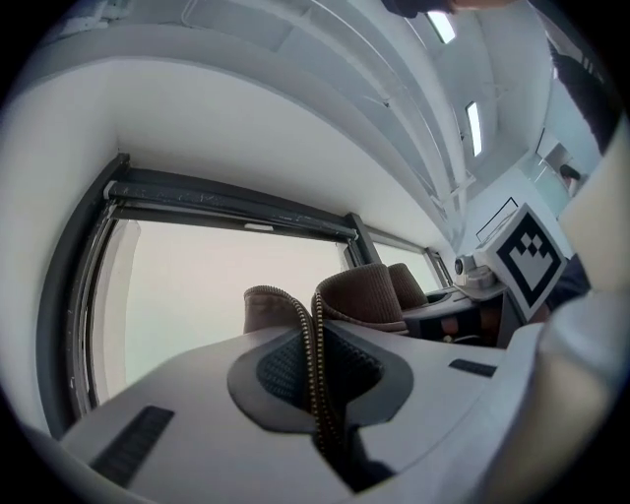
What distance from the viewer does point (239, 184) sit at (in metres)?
0.436

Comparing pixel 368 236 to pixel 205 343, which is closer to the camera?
pixel 205 343

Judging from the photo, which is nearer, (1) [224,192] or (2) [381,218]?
(1) [224,192]

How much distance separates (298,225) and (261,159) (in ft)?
0.762

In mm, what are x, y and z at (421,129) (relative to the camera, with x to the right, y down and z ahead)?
(544, -614, 523)

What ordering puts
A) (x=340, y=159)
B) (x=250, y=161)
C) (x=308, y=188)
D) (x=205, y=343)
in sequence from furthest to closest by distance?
(x=308, y=188)
(x=340, y=159)
(x=250, y=161)
(x=205, y=343)

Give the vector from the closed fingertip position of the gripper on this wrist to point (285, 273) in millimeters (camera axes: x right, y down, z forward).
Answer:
(-96, 17, 356)

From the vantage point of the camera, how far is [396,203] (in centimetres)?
72.1

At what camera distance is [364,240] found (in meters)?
0.631

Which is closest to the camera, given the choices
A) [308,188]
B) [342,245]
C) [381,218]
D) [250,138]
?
[250,138]

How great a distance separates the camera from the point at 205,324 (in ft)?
0.888

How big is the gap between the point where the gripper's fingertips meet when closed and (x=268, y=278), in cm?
34.4

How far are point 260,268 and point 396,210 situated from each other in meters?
0.780

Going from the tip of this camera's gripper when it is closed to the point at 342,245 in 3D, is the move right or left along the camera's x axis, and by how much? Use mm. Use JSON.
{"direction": "right", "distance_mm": 114}

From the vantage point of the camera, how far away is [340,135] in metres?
0.363

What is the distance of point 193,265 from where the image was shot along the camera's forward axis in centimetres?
31.5

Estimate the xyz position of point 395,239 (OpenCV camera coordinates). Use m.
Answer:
(0.634, -0.088, 1.071)

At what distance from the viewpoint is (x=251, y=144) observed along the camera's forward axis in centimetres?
33.3

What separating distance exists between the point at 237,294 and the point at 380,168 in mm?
639

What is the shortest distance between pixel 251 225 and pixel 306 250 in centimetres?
24.3

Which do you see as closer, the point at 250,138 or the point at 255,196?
the point at 250,138

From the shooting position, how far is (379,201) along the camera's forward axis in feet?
2.222

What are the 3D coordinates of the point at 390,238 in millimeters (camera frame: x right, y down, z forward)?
(557, -90, 1009)

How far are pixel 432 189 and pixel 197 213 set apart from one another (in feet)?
4.990

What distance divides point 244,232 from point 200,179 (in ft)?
0.720

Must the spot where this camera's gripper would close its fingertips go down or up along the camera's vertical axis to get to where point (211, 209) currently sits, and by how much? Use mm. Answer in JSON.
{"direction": "up", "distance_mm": 159}

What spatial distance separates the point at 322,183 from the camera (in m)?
0.518
